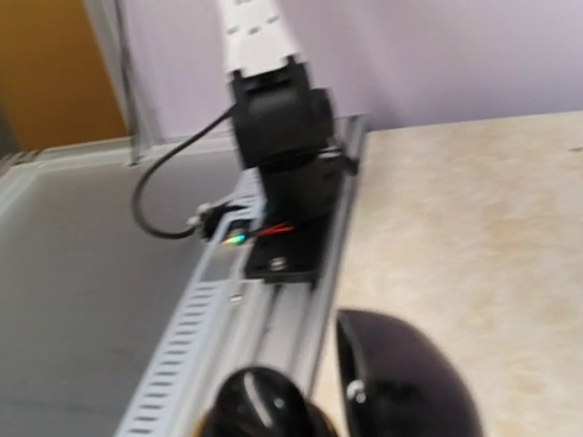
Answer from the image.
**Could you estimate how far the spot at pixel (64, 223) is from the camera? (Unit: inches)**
I'd estimate 26.8 inches.

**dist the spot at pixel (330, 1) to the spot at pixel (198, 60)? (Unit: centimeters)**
About 18.4 centimeters, straight-line.

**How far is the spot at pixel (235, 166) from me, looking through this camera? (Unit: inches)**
I'd say 27.9 inches.

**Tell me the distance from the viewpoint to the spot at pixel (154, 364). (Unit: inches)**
Around 17.9 inches.

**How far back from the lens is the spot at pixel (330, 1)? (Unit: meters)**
The depth is 0.685 meters.

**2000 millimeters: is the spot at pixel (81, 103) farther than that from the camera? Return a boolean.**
false

